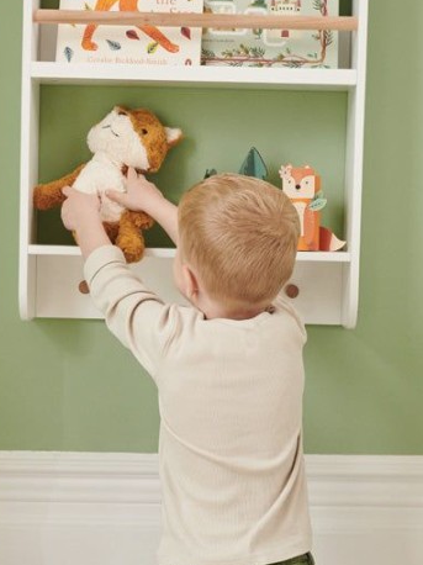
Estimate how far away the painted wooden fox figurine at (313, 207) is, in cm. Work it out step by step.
Edges: (299, 165), (324, 251)
Physical size ~ 15.4 cm
Apparent size = sqrt((324 - 299)**2 + (251 - 165)**2) = 90 px
Focal length ~ 1340 px
Depth = focal length * physical size / apparent size = 1340 * 15.4 / 90 = 229.3 cm
